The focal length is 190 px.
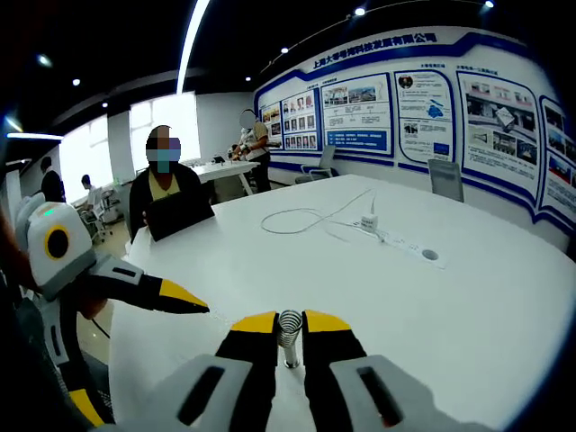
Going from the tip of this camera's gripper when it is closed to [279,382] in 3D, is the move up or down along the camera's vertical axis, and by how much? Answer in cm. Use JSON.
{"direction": "down", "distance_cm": 10.6}

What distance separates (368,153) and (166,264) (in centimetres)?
247.2

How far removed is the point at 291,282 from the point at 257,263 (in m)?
0.09

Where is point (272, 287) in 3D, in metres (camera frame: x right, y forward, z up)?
(-0.031, 0.291, -0.104)

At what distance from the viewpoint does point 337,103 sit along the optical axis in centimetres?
230.8

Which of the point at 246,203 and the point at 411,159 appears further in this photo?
the point at 411,159

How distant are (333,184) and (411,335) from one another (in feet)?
2.62

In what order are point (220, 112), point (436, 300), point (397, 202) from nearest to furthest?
1. point (436, 300)
2. point (397, 202)
3. point (220, 112)

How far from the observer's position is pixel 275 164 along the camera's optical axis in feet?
14.13

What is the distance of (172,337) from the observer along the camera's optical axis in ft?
0.61

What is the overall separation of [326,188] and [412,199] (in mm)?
388

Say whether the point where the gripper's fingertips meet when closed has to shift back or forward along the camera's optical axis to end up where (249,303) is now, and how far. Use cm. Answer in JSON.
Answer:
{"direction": "forward", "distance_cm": 13.4}

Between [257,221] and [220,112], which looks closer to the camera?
[257,221]

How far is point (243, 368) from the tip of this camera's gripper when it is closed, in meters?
0.08

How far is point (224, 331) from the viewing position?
0.21 m

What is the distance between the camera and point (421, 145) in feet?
5.12

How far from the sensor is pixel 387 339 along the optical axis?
0.585 ft

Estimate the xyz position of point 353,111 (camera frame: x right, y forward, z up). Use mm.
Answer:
(833, 2140, 1507)

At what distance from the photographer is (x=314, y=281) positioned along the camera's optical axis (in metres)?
0.30

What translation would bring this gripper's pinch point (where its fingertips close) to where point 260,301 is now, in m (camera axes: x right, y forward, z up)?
(-0.050, 0.138, -0.055)

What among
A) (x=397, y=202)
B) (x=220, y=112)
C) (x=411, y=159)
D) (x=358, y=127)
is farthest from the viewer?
(x=220, y=112)

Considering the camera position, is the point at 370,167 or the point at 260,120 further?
the point at 260,120

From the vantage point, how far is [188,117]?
3609mm

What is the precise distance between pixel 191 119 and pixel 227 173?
120.66 inches

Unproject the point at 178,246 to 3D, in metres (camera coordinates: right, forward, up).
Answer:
(-0.296, 0.431, -0.061)

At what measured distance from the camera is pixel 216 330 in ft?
0.69

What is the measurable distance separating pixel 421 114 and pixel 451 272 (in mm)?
1998
